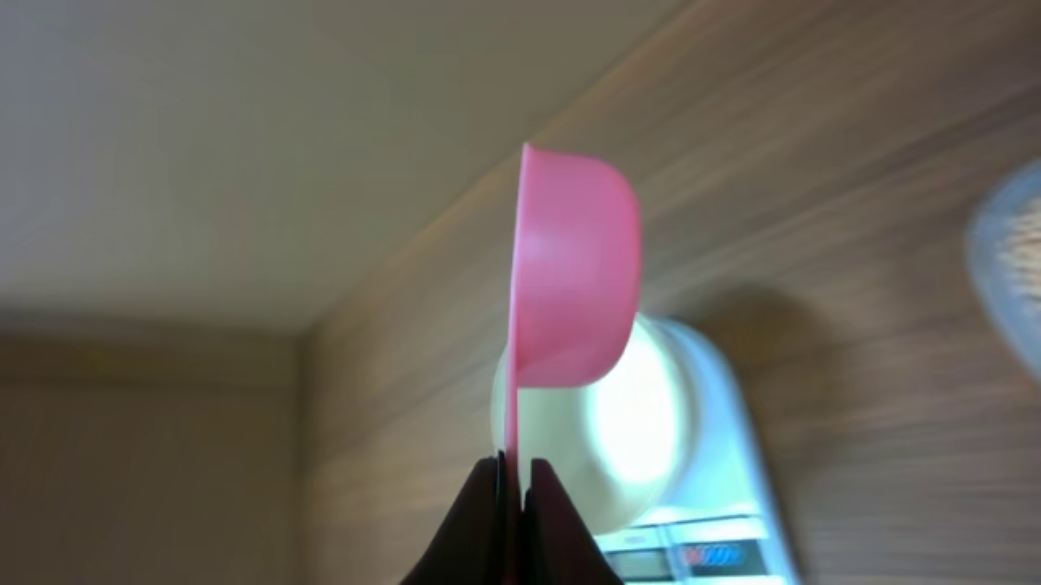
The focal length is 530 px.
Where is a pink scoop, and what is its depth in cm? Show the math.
Location: (576, 236)
Opposite edges: (510, 329), (628, 336)
Span in pixels = √((628 − 510)² + (336 − 329)²) = 118 px
Real span ≈ 2.4 cm
Depth = focal length × real span / span in pixels = 530 × 2.4 / 118 = 10.8 cm
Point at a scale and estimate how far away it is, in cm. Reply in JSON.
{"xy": [709, 538], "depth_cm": 36.9}
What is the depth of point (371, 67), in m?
0.485
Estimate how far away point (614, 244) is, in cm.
10.1
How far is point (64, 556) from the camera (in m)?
0.742
